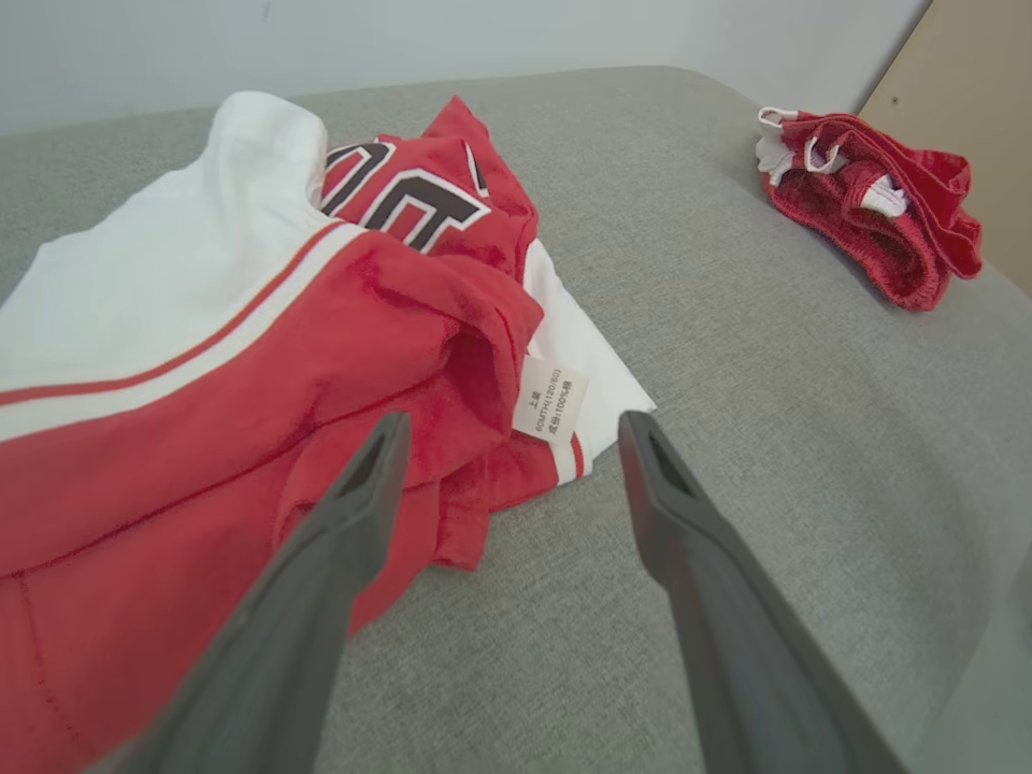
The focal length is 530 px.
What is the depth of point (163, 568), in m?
0.12
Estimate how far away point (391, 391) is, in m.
0.14
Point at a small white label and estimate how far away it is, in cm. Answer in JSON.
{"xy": [550, 383], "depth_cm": 16.9}
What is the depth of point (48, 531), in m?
0.12
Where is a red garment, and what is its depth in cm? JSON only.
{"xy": [909, 234], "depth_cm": 29.5}
